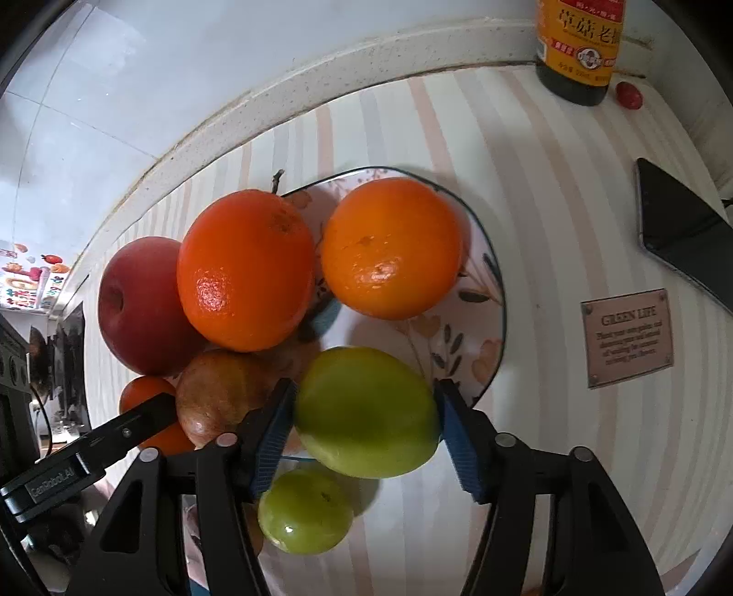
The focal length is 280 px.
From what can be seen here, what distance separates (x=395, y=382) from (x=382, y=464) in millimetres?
33

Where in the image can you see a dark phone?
[682,239]

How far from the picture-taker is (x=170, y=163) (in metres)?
0.228

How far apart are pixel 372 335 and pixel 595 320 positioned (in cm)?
12.8

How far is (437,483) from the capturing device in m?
0.136

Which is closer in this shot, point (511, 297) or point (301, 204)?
point (511, 297)

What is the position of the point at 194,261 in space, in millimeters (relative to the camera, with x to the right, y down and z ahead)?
(-77, -24, 112)

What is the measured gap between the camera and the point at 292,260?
0.403 feet

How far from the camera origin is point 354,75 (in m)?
0.172

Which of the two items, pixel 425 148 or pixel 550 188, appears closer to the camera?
pixel 550 188

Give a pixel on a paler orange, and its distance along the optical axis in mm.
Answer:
(391, 247), 100 mm

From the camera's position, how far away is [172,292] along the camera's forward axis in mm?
144

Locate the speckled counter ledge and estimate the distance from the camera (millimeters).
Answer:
(320, 77), 172 millimeters

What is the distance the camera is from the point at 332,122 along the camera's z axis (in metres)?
0.192

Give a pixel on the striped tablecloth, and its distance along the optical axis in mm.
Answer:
[572, 229], 125 mm

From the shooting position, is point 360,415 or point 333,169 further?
point 333,169

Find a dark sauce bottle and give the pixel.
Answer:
(579, 46)

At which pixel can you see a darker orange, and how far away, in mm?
[244,270], 112 mm

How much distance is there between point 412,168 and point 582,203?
0.112 metres

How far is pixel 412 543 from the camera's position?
134 millimetres

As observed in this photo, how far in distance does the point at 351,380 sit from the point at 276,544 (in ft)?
0.398

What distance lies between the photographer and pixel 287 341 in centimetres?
17.3

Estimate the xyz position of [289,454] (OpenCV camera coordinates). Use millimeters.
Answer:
(-42, 80, 141)
